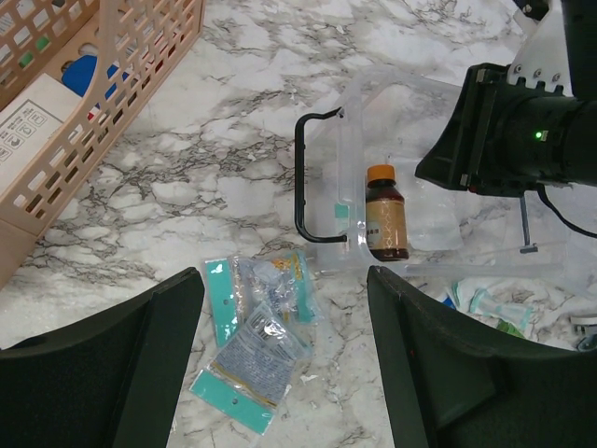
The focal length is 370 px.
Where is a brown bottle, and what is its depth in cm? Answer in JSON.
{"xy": [386, 221], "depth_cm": 35.8}
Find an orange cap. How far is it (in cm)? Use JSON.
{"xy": [378, 172], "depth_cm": 37.7}
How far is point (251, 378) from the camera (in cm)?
32.0
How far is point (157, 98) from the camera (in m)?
0.347
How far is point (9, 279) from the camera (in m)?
0.283
